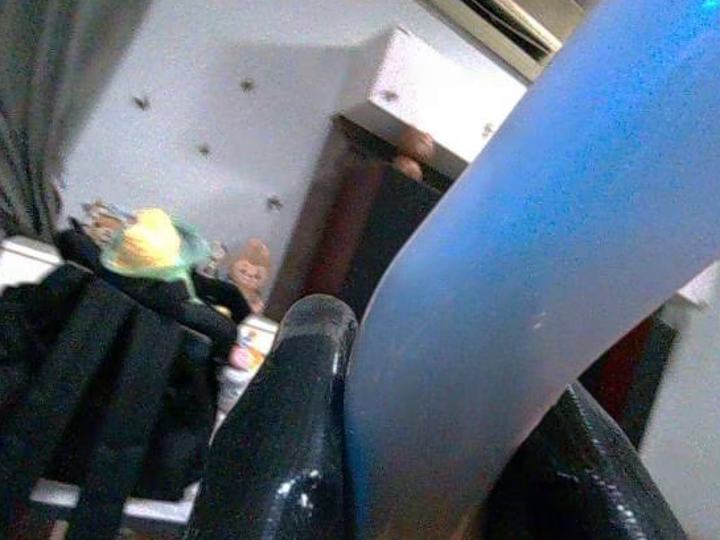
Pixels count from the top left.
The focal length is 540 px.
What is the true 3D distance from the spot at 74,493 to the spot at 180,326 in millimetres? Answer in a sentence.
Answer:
Measured point to point, the spot at 74,493 and the spot at 180,326 are 176 mm apart.
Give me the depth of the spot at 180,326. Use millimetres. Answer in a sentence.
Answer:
Relative to the camera, the spot at 180,326 sits at a depth of 538 mm.
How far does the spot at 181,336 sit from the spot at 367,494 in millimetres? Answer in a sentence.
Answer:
The spot at 367,494 and the spot at 181,336 sit about 513 mm from each other.
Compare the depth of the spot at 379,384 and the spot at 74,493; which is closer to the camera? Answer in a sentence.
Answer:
In the comparison between the spot at 379,384 and the spot at 74,493, the closer to the camera is the spot at 379,384.
